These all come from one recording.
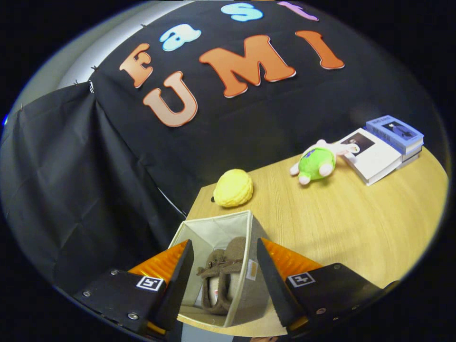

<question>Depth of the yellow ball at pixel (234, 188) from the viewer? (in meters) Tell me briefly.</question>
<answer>Somewhere near 0.528 meters.</answer>
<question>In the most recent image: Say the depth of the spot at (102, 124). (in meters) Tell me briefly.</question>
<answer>0.721 meters or so.</answer>
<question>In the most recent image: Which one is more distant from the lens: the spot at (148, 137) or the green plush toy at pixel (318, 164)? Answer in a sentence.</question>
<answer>The spot at (148, 137) is further away.</answer>
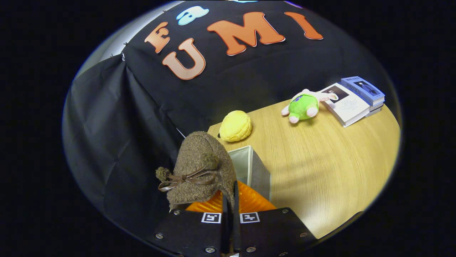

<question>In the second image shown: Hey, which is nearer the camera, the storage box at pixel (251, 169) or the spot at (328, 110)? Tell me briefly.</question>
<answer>Closer: the storage box at pixel (251, 169)</answer>
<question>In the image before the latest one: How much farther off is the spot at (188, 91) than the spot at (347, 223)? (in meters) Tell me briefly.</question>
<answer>Something like 0.383 meters.</answer>
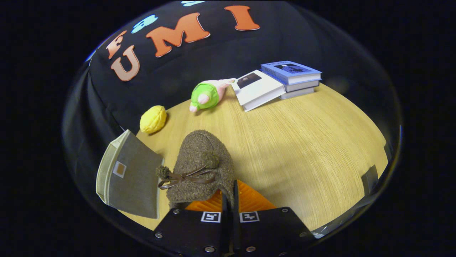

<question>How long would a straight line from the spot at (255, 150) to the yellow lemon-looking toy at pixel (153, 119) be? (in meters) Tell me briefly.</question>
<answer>About 0.484 meters apart.</answer>
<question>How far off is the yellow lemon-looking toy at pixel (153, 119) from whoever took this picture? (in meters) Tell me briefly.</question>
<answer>0.464 meters, roughly.</answer>
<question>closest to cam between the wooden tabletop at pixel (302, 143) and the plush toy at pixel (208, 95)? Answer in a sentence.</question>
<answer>It looks like the wooden tabletop is nearer.</answer>
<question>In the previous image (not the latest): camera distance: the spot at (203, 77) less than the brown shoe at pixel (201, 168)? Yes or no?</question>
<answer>no</answer>
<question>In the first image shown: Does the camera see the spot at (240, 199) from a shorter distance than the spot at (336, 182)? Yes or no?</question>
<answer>no</answer>
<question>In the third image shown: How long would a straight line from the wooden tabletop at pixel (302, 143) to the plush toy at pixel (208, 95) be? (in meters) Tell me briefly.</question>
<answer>roughly 0.350 meters</answer>
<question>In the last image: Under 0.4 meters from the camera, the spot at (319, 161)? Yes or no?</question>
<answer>yes</answer>
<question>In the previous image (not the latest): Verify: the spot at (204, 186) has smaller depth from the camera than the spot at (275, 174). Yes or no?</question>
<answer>yes</answer>
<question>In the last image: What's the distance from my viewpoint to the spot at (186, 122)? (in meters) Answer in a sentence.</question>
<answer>It's roughly 0.473 meters from the lens.</answer>
